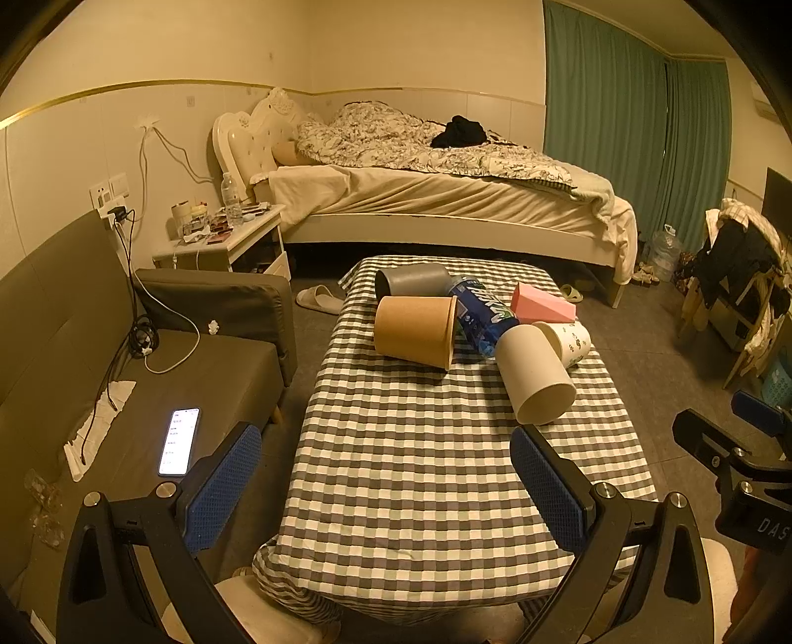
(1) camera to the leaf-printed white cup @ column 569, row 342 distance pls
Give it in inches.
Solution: 12.4
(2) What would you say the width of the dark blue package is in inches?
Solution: 2.3
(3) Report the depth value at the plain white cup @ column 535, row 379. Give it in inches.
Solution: 10.6
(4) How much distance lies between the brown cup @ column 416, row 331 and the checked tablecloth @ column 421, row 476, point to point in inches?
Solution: 5.9
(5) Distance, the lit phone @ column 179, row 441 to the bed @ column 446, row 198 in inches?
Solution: 50.2
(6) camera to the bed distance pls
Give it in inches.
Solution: 47.3
